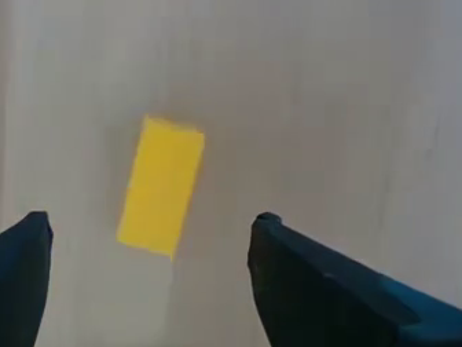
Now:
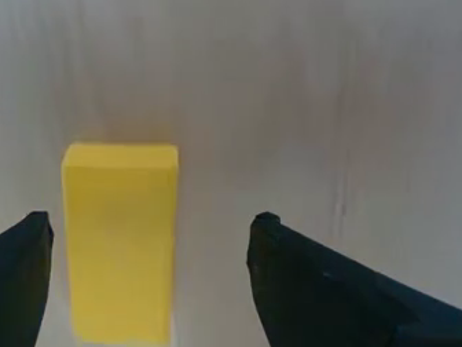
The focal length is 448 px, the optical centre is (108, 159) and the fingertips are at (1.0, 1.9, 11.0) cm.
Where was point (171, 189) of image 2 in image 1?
[200, 154]
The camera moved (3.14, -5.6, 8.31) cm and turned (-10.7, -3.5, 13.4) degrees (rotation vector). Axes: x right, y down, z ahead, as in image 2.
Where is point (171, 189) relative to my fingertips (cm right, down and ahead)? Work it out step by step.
In image 1: (200, 154)
Lens distortion: small
With the camera's turn undone = (200, 154) rotated by (10.7, 3.5, -13.4) degrees = (218, 44)
Disparity in y = 44 - 189 = -145 px
Pixels from centre = 44 - 159 = -115 px
Depth = (focal length · move down - pixels from centre · move ahead) / disparity = (448 · (-5.6) - (-115) · 8.31) / (-145) = (-2508.8 - (-955.65)) / (-145) = -1553.15 / (-145) = 10.7 cm
Right of the camera = (x - centre x) · depth / focal length = (171 - 108) · 10.7 / 448 = 1.5 cm
Down from the camera = (y - centre y) · depth / focal length = (189 - 159) · 10.7 / 448 = 0.7 cm
Offset = (right, down, depth) - fingertips = (1.5, 0.7, 10.7) - (1.0, 1.9, 11.0) = (0.5, -1.2, -0.3) cm
If I closed now, would that point be between the fingertips? maybe
